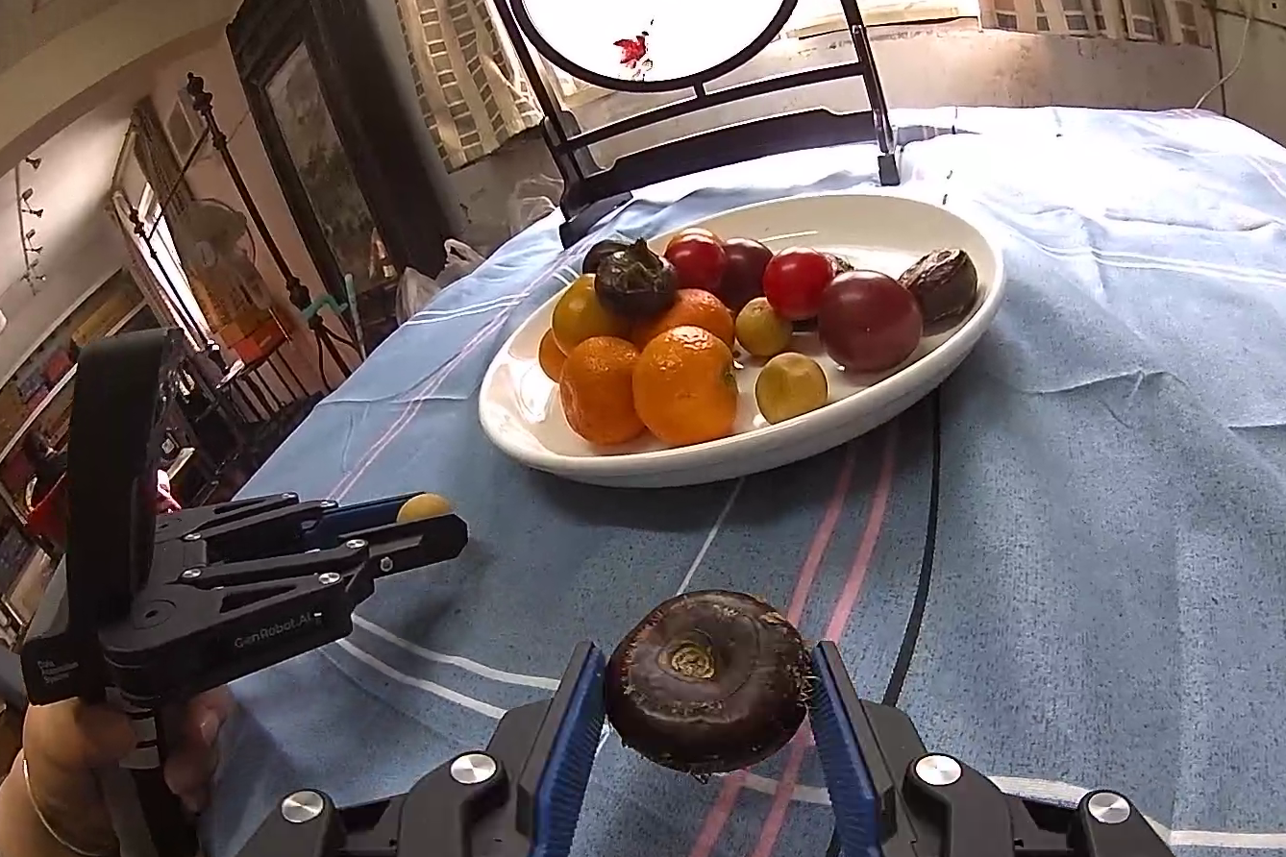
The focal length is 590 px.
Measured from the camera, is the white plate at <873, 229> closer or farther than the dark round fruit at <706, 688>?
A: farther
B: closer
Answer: A
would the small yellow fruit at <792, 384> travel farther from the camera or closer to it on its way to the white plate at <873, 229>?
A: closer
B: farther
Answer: B
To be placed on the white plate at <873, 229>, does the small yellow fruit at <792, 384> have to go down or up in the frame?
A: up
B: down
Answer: A
